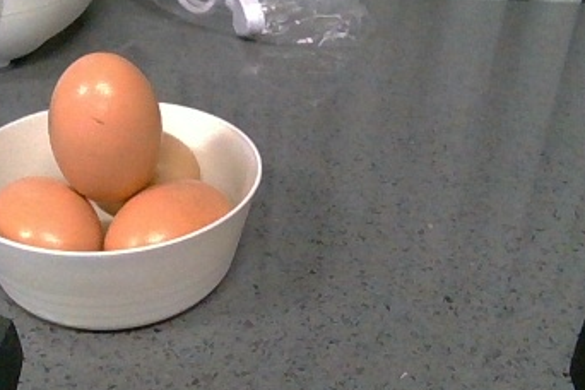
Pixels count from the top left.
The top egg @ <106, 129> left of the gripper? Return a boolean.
True
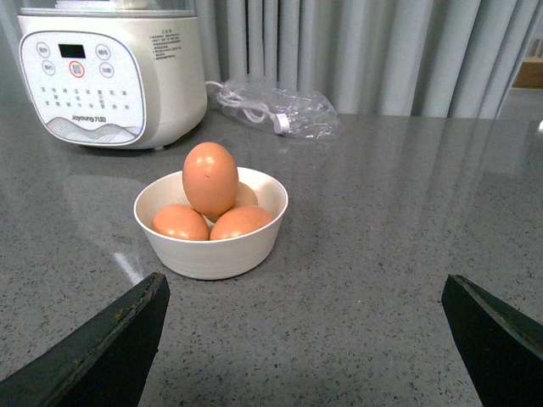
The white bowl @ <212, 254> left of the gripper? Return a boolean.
True
